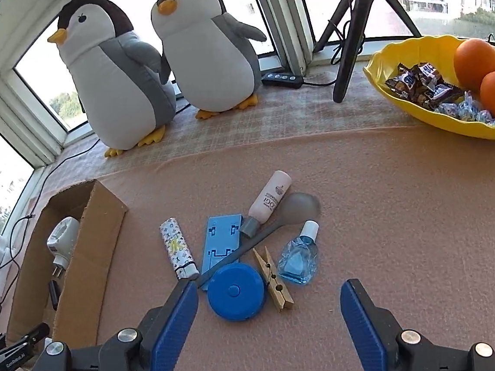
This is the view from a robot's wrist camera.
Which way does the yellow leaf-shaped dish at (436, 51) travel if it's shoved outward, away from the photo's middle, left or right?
right

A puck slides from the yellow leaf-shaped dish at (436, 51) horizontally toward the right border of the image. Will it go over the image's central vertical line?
no

